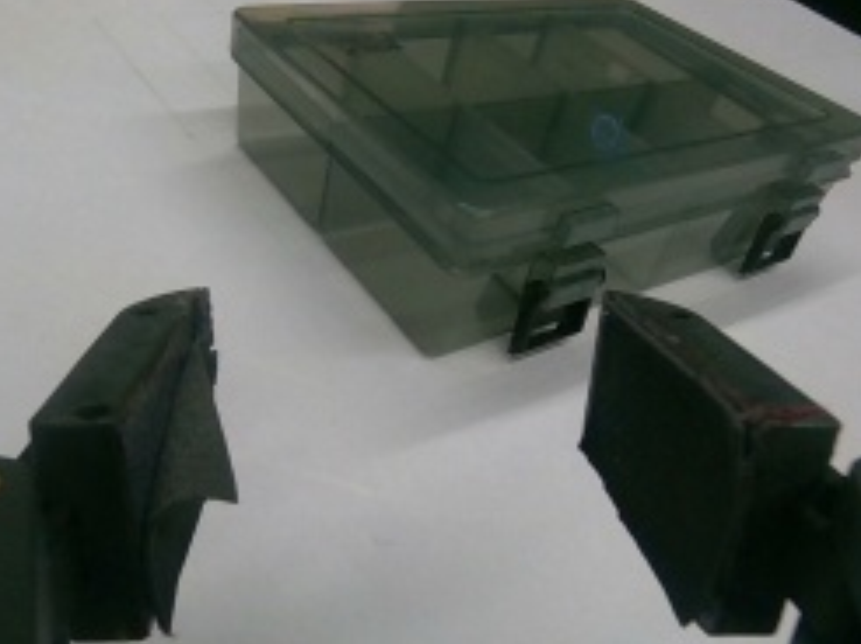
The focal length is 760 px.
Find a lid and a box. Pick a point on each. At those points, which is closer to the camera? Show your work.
Lid: at (505, 110), depth: about 25.6 cm
Box: at (635, 183), depth: about 21.2 cm
Depths: 21.2 < 25.6
Answer: box
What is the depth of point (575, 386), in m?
0.22
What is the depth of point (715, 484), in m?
0.08
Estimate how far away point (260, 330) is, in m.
0.21
